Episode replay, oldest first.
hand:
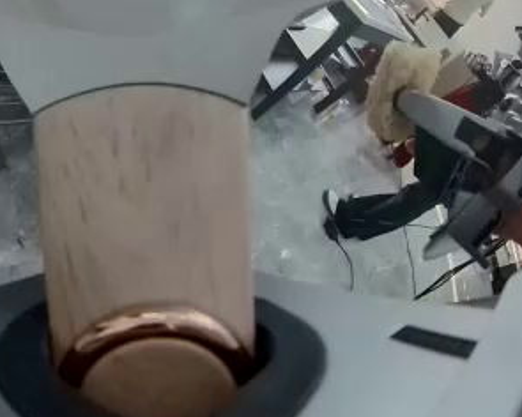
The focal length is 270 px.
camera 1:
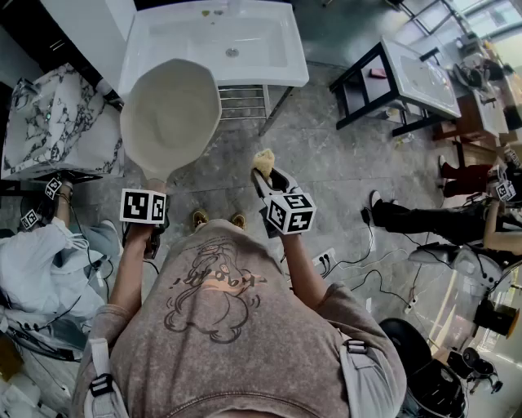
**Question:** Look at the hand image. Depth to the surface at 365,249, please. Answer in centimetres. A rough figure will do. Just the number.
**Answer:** 190

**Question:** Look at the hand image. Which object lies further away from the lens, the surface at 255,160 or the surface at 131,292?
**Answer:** surface at 255,160

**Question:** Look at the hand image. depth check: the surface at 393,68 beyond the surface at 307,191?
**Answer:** No.

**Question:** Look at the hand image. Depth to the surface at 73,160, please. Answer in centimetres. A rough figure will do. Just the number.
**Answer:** 5

